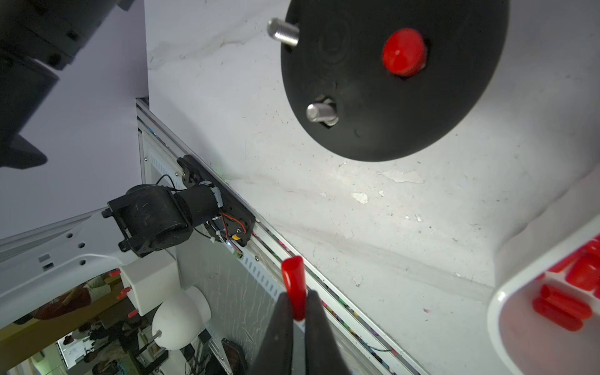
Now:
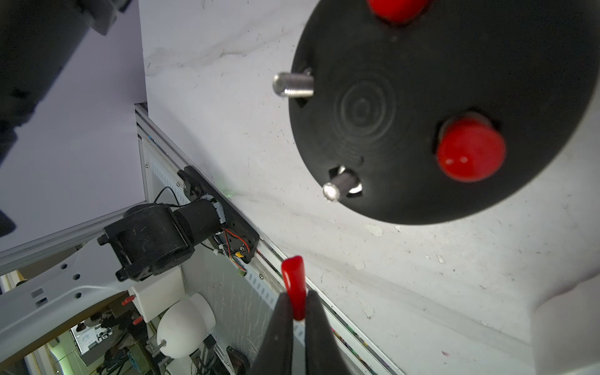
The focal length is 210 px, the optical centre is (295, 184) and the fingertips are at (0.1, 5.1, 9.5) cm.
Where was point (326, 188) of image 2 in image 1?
[309, 107]
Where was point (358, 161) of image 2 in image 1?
[333, 86]
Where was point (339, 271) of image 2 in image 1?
[330, 242]
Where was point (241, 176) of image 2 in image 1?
[238, 159]
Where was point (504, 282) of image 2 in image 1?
[473, 232]
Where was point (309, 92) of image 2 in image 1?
[295, 42]
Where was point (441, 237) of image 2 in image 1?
[418, 197]
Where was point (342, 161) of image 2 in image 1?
[321, 90]
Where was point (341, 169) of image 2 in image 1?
[321, 97]
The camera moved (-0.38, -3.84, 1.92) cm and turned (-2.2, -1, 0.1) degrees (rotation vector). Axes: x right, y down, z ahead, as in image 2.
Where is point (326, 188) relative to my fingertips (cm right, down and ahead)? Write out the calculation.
Same point in image 1: (309, 107)
Lens distortion: small
With the camera's turn undone = (309, 107) rotated by (2.2, 1, -0.1) degrees = (313, 98)
Disparity in y = 98 - 188 = -90 px
Pixels from centre = 98 - 184 = -86 px
Depth = (focal length * move down - pixels from centre * move ahead) / disparity = (210 * (-3.84) - (-86) * 1.92) / (-90) = (-806.4 - (-165.12)) / (-90) = -641.28 / (-90) = 7.1 cm
Right of the camera = (x - centre x) * depth / focal length = (326 - 295) * 7.1 / 210 = 1.0 cm
Down from the camera = (y - centre y) * depth / focal length = (188 - 184) * 7.1 / 210 = 0.1 cm
From the fingertips = (right, down, depth) - fingertips = (1.0, 0.1, 7.1) - (0.1, 5.1, 9.5) = (0.9, -5.0, -2.4) cm
Between the fingers? no
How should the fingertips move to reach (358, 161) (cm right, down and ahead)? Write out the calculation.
Same point in image 1: (333, 86)
Lens distortion: small, but non-square pixels can throw off triangulation
Depth: about 7.7 cm
Right of the camera = (x - centre x) * depth / focal length = (358 - 295) * 7.7 / 210 = 2.3 cm
Down from the camera = (y - centre y) * depth / focal length = (161 - 184) * 7.7 / 210 = -0.8 cm
From the fingertips = (right, down, depth) - fingertips = (2.3, -0.8, 7.7) - (0.1, 5.1, 9.5) = (2.2, -5.9, -1.8) cm
Between the fingers? no
